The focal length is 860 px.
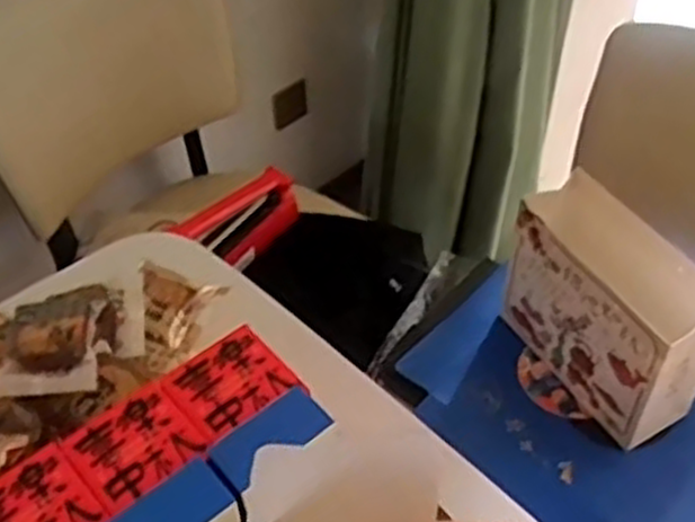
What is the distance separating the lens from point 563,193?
42.66 inches

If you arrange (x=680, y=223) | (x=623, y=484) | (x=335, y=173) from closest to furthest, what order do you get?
(x=623, y=484), (x=680, y=223), (x=335, y=173)

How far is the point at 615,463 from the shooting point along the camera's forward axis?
104.3 centimetres

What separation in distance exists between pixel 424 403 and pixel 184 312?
403mm

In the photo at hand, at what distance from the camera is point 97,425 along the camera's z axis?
0.63m

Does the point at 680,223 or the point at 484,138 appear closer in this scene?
the point at 680,223

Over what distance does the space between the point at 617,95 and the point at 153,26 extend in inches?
26.67

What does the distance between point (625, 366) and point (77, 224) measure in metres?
0.83

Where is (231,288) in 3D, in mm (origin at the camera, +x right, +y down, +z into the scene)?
(-120, 28, 887)

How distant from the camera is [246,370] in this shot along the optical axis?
661 mm

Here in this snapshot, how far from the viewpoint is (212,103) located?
1394 millimetres

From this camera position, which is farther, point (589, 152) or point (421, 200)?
point (421, 200)

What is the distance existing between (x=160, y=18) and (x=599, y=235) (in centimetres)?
71.8

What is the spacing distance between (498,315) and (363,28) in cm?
72.7

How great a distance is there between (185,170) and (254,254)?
337 mm

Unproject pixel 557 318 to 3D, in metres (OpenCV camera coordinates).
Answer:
(0.257, 0.071, 1.058)

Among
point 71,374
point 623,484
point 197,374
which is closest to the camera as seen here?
point 197,374

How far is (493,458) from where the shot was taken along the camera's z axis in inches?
41.77

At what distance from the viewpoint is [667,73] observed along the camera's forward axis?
109.6cm

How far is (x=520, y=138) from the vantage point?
1469mm

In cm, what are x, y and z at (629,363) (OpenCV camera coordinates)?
(31.2, 11.4, 95.8)

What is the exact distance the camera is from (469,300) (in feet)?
4.01

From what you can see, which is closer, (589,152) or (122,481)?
(122,481)
